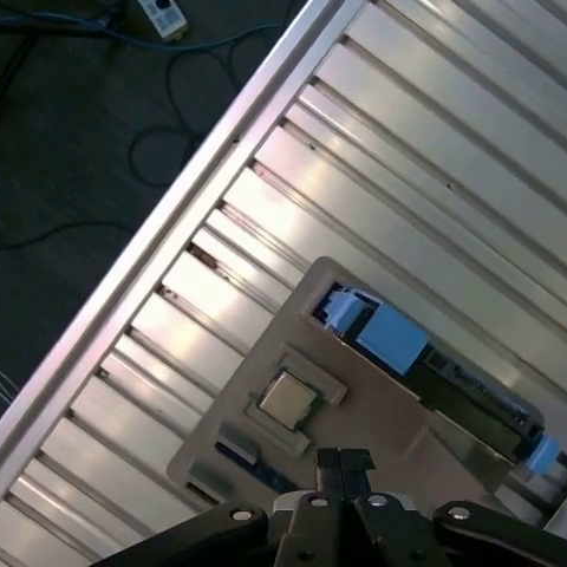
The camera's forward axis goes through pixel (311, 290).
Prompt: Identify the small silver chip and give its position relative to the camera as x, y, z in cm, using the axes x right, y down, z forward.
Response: (-1.7, 8.1, 34.3)

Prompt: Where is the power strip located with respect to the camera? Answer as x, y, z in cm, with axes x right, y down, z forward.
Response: (-36.3, -68.7, 116.9)

